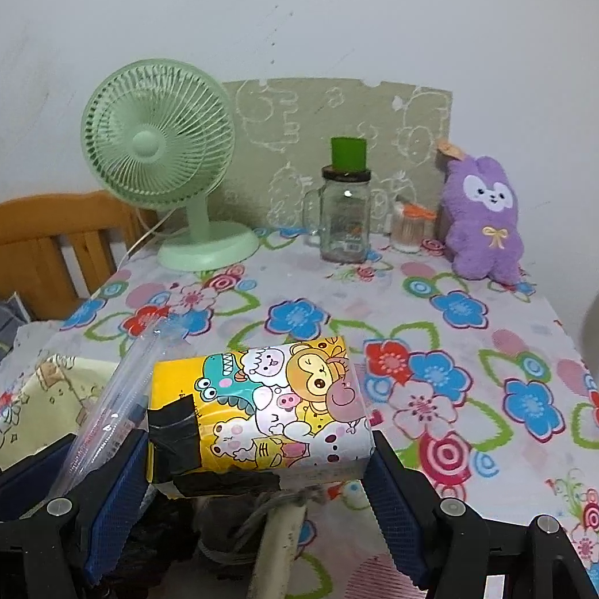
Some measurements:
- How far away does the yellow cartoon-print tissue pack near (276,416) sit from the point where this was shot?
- 4.4 inches.
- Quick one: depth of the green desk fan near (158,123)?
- 14.0 inches.
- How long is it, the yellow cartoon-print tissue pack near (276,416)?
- 2.8 inches.
